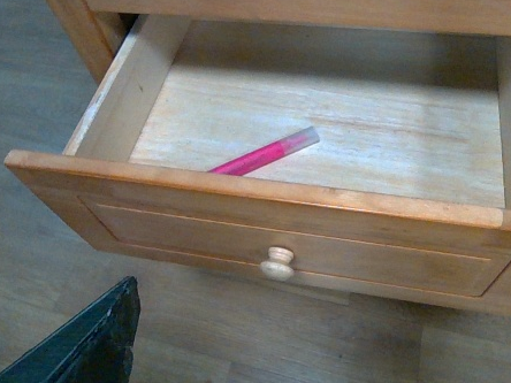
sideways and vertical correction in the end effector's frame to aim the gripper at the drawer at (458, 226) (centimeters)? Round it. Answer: 9 right, 8 down
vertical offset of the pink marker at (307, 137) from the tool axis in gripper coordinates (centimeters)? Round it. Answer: 10 down
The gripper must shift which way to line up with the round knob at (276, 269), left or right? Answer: left
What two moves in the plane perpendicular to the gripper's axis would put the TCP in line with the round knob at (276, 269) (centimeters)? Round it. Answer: 1 left, 14 down
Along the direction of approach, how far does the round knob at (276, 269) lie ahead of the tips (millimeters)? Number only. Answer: 168
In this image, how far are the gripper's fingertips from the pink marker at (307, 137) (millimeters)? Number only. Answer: 320
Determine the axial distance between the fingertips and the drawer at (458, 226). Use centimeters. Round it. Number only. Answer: 13
